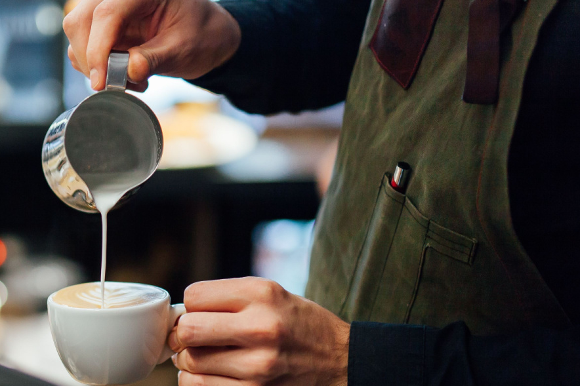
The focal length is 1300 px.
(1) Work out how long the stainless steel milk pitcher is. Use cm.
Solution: 13.0 centimeters
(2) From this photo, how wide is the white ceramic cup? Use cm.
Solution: 10.3 centimeters
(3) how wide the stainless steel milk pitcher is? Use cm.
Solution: 8.9 centimeters
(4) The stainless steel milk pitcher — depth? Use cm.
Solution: 105.6 centimeters
